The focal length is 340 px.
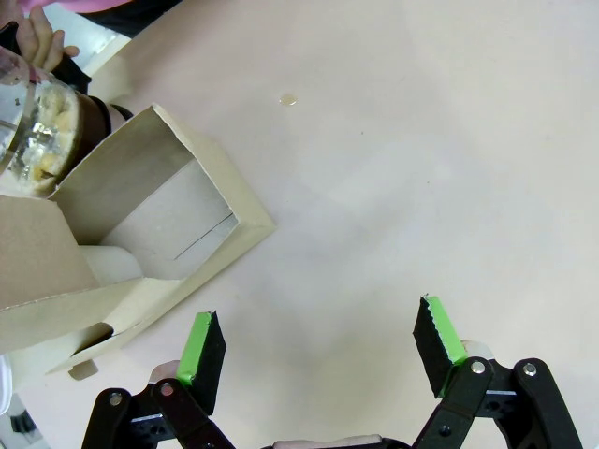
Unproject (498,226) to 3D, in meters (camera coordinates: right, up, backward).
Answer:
(0.147, 0.002, -0.222)

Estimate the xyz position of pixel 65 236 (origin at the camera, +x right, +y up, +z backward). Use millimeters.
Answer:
(-129, -4, -157)

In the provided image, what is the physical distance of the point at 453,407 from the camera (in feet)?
0.239

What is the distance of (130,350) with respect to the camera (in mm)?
260

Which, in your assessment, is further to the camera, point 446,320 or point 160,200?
point 160,200

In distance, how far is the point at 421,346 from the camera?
0.125 meters

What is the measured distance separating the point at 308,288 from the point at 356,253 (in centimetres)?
4.2

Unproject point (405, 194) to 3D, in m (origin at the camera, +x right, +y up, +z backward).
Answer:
(0.076, 0.025, -0.234)

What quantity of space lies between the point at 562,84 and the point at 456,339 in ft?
0.886

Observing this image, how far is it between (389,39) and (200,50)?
16.4 cm

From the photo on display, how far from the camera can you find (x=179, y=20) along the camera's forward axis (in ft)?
0.891

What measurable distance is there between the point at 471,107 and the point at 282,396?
267 mm

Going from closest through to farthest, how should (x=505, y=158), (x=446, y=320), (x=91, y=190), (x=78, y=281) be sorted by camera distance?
(x=446, y=320), (x=78, y=281), (x=91, y=190), (x=505, y=158)

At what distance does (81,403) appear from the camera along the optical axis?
267 mm

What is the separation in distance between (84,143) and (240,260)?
143mm

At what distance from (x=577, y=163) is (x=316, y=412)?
0.967 ft

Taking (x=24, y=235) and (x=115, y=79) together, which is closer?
(x=24, y=235)

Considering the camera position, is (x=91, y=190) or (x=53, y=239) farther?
(x=91, y=190)

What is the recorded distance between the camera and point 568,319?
0.208 metres

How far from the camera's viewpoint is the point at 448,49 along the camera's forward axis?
0.766 feet

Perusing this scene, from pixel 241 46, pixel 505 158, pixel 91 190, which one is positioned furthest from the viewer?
pixel 241 46

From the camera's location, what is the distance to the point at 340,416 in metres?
0.231

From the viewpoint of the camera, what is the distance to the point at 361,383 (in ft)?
0.758
